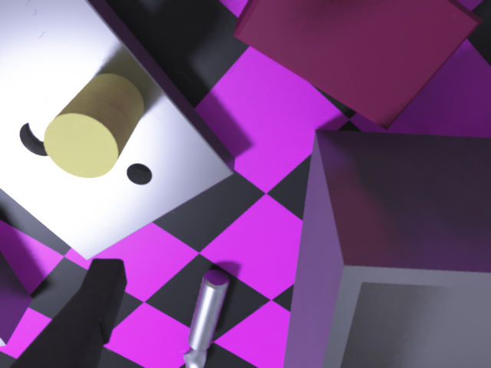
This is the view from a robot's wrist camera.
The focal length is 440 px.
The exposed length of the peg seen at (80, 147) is 0.033 meters.
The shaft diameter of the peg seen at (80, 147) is 0.022 meters.
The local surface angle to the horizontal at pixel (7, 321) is 90°.
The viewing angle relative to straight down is 33°.
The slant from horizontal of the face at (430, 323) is 0°.
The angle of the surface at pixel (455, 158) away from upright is 0°.
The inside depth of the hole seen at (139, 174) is 0.010 meters.
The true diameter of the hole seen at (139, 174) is 0.010 meters.
